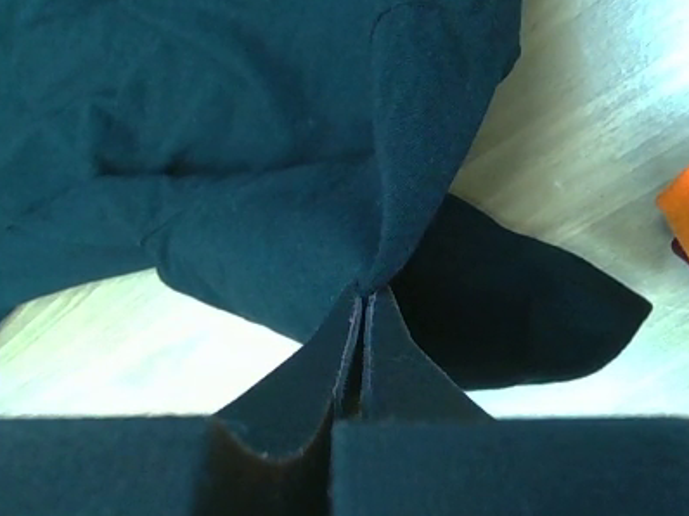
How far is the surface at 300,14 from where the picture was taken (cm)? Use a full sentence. Measured from the camera, the surface at 300,14 is 29.0 centimetres away.
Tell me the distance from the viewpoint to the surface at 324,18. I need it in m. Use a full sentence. The distance from the camera to the surface at 324,18 is 0.284 metres.
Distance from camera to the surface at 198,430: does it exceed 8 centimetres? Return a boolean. false
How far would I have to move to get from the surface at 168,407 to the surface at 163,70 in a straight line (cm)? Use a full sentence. distance from the surface at 168,407 to the surface at 163,70 is roughly 17.3 centimetres
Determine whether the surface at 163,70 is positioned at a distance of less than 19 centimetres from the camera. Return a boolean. false
